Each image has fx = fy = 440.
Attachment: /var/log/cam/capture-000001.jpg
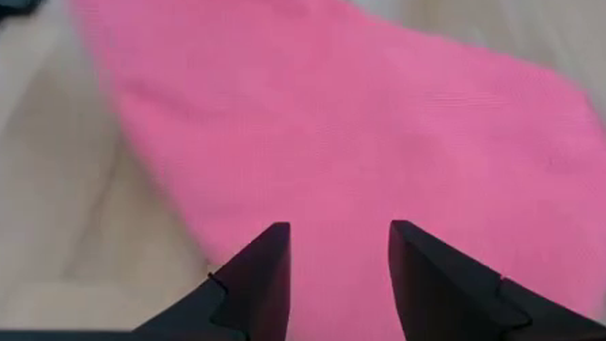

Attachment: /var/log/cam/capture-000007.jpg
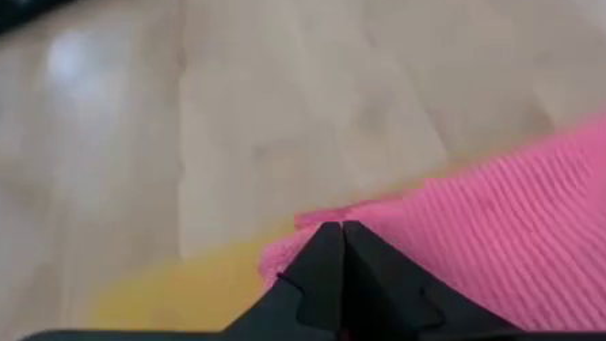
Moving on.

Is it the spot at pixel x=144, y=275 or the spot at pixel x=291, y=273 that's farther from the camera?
The spot at pixel x=144, y=275
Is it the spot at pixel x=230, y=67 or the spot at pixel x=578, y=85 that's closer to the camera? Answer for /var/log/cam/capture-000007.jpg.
The spot at pixel x=578, y=85
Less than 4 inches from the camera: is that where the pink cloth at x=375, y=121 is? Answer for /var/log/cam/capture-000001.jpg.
No
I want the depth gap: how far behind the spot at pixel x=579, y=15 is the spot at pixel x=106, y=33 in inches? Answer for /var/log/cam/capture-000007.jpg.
6.6 inches
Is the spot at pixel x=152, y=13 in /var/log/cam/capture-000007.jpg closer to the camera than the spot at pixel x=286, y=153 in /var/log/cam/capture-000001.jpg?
No
